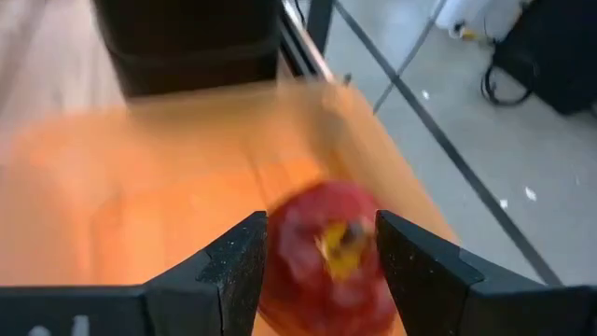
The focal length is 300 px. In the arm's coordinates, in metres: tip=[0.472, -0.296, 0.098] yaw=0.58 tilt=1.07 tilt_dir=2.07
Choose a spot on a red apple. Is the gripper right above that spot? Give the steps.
Red apple: pixel (326, 234)
Where the gripper would land: (317, 240)
Error right in the picture ~ 0.004 m
Error up in the picture ~ 0.002 m
Picture right, in the arm's axes = (cos(yaw), sin(yaw)) = (cos(0.58), sin(0.58)) = (0.836, 0.548)
Picture up, in the arm's axes = (-sin(yaw), cos(yaw)) = (-0.548, 0.836)
Move = error right * picture right + error up * picture up = 0.004 * (0.836, 0.548) + 0.002 * (-0.548, 0.836) = (0.002, 0.004) m
Target = tip + move = (0.472, -0.296) + (0.002, 0.004) = (0.474, -0.292) m
Length of the move = sqrt(0.002**2 + 0.004**2) = 0.004 m
Lined up (within 0.02 m)? 0.004 < 0.02, so yes
